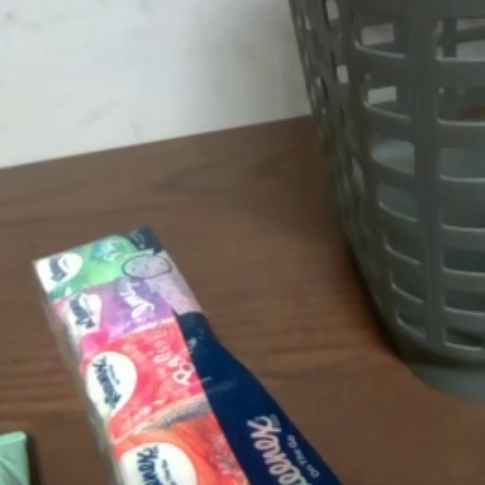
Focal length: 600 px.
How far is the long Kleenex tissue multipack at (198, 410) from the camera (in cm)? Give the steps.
True span ≈ 6.4 cm
Edges: (113, 474), (248, 373)
Span in pixels = sqrt((248 - 113)^2 + (474 - 373)^2) = 169 px
Depth = focal length * true span / span in pixels = 600 * 6.4 / 169 = 22.7 cm
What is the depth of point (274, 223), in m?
0.457
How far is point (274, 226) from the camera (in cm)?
45.2
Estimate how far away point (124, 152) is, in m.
0.608
